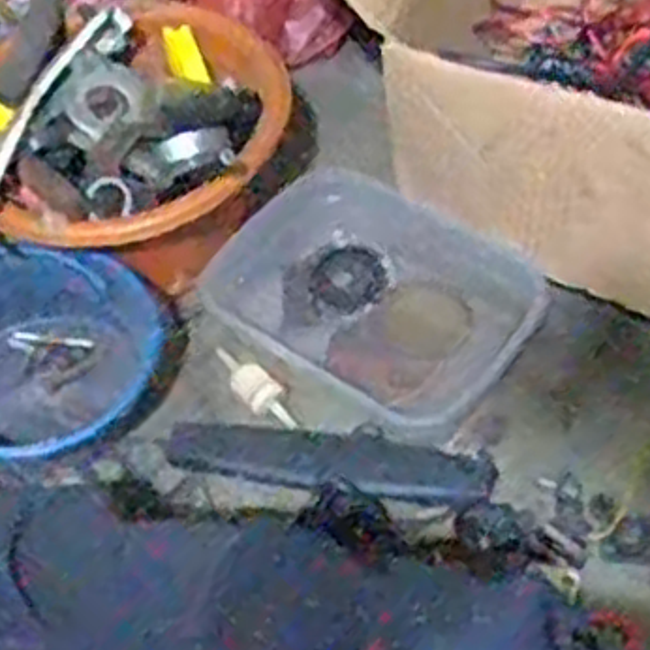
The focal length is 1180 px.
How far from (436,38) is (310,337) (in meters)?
0.285

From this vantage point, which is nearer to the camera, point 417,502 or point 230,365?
point 417,502

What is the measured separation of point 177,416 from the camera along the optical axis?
91.9 cm

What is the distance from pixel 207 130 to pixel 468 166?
20.2 centimetres

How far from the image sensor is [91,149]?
2.914ft

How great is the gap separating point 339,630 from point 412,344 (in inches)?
10.13

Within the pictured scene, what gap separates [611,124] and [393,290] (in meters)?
0.252

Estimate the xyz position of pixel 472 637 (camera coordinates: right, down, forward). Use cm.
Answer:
(10.0, 21.0, 81.0)

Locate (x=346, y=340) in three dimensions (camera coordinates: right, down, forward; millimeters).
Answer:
(18, 13, 976)

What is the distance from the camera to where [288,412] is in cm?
91.6

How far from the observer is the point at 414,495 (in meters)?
0.867

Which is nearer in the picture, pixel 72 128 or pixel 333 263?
pixel 72 128

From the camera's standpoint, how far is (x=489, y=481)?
2.839ft

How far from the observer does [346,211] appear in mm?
1006

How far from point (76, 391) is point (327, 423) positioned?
0.201 m

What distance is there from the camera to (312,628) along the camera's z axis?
2.646 feet

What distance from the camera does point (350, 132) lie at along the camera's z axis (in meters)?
1.150

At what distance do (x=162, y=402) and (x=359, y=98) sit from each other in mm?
396

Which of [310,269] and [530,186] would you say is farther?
[310,269]

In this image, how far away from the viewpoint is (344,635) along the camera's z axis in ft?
2.645

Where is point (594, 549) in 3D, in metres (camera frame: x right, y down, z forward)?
(0.193, 0.160, 0.845)
